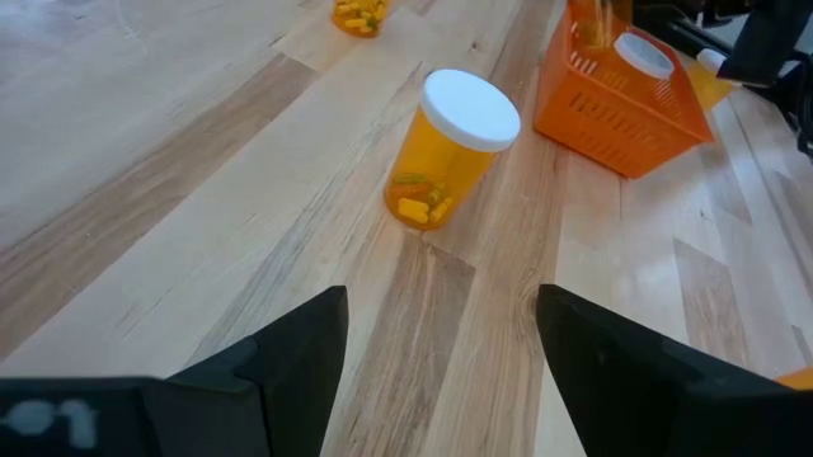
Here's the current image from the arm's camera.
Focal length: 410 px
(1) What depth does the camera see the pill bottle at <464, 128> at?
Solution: 0.160 meters
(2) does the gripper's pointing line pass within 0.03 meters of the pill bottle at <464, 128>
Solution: no
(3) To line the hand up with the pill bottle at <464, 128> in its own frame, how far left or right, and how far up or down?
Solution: 0.011 meters right / 0.039 meters up
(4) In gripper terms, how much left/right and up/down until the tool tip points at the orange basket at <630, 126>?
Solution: 0.140 meters right / 0.029 meters up
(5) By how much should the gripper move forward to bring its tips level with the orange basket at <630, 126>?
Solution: 0.191 meters
